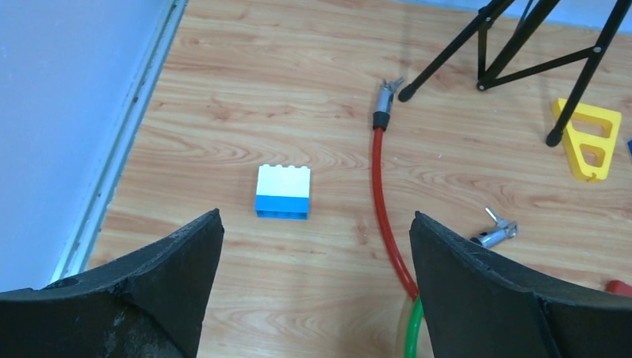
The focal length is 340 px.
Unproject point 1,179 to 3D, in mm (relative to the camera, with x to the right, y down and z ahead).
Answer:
(-322, 0, 352)

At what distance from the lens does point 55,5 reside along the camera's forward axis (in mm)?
385

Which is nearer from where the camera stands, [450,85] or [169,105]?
[169,105]

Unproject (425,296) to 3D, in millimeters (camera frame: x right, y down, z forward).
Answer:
(40, 43, 125)

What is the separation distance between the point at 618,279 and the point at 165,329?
0.543 meters

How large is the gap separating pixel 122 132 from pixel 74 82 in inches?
3.55

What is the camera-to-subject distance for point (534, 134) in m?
0.500

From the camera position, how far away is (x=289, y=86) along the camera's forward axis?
515 millimetres

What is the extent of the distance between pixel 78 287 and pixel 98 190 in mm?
469

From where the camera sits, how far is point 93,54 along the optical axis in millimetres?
451

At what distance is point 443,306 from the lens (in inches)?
4.24

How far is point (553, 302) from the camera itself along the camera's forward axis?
6.0 centimetres

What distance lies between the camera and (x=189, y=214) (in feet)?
1.422

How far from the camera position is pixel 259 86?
512 millimetres

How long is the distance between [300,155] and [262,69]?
15.7 centimetres

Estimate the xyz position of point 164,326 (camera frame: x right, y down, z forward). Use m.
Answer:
(-0.041, 0.040, 0.093)

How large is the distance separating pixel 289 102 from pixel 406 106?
174mm

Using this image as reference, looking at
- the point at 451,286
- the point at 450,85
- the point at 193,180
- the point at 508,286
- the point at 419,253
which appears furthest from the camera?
the point at 450,85

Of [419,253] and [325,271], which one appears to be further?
[325,271]

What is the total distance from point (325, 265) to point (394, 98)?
268 mm

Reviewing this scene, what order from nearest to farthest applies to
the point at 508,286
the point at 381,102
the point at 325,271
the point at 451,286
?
the point at 508,286 → the point at 451,286 → the point at 325,271 → the point at 381,102

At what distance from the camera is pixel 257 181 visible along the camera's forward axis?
1.489 feet

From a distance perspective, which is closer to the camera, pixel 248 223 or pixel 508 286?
pixel 508 286
